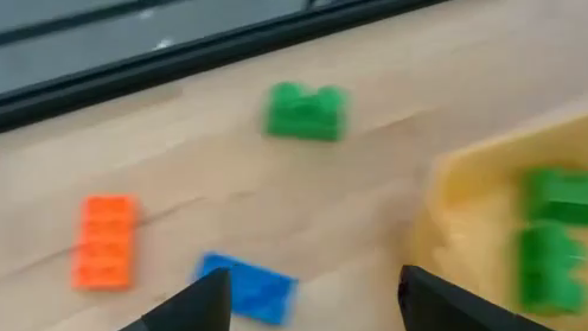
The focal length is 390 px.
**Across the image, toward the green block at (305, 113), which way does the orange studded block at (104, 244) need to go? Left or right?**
right

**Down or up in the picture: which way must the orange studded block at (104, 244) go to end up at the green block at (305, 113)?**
up

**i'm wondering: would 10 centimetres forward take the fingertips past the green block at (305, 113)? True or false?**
false

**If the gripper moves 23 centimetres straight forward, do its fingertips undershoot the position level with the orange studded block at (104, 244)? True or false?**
false

